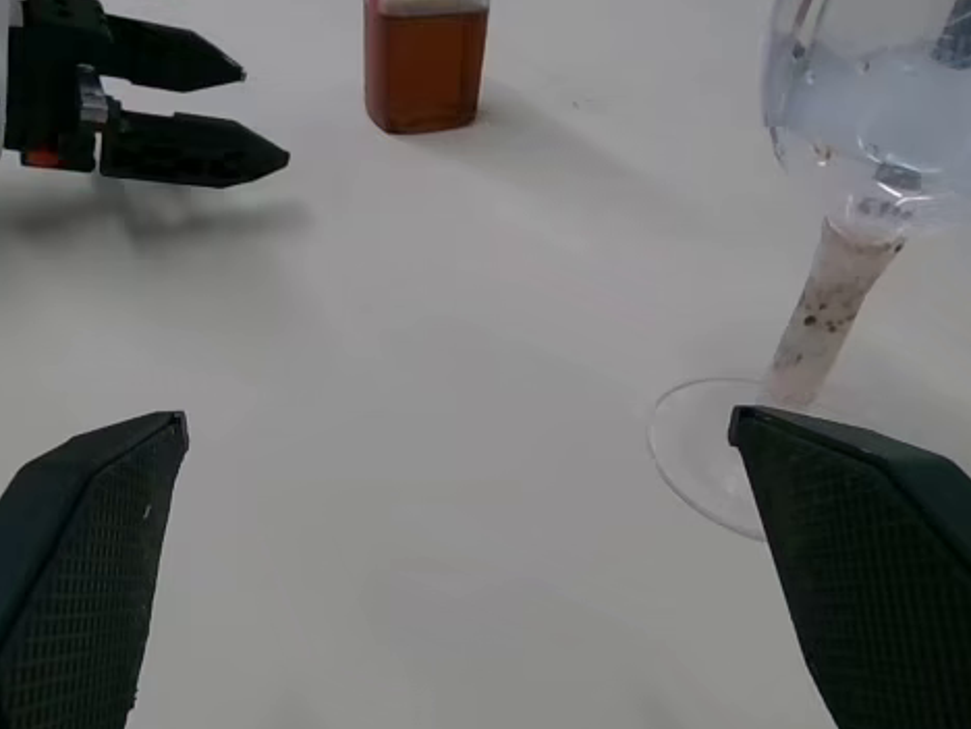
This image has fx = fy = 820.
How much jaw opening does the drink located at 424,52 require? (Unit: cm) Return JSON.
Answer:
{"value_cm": 6}
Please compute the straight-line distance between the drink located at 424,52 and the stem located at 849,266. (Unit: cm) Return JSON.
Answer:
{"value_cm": 26}
